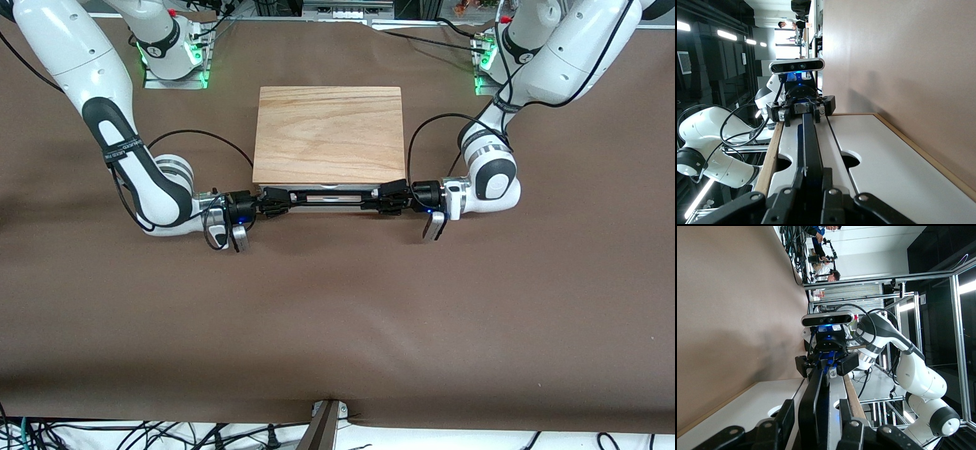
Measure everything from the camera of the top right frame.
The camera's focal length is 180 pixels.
1. What's the camera depth reading for the bar seen at (810,140)? Use centimeters. Number only.
18.2
2. What's the depth of point (928,168) in this frame? Use centimeters. Number only.
19.8
3. Point (827,128) further away than point (968,156)? Return a boolean.
true
